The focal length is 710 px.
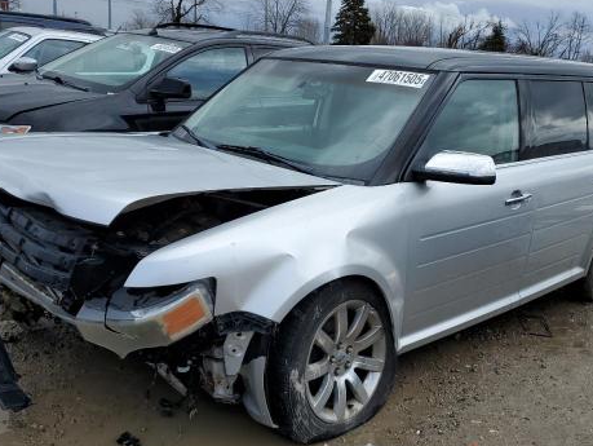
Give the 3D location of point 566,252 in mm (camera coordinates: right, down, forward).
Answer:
(1847, 202, 4757)

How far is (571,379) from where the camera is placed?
4.20 m

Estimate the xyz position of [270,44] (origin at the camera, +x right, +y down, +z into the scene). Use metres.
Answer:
(-0.25, -1.76, 7.09)

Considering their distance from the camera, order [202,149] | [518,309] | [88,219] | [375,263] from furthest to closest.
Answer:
[518,309]
[202,149]
[375,263]
[88,219]

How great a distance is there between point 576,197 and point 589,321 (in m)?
1.11

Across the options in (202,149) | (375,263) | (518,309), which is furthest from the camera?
(518,309)

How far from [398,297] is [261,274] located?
2.94 feet

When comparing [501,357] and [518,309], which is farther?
[518,309]

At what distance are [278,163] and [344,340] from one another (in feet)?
3.21

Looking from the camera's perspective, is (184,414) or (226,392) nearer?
(226,392)

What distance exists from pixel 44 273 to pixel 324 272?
113cm

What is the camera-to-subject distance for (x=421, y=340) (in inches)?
146

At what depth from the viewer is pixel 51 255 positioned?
9.41 ft

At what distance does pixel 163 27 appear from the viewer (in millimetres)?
7702

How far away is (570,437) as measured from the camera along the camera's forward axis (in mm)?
3509

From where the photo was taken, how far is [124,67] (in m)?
6.86

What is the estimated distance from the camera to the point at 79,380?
377 cm

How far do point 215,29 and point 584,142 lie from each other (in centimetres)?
427

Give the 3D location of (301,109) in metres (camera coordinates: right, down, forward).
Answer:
(0.03, -0.64, 4.00)

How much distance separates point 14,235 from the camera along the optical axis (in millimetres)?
3074

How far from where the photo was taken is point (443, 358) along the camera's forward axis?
4.36 metres

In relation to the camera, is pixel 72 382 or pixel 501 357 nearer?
pixel 72 382

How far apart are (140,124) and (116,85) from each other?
2.39 feet
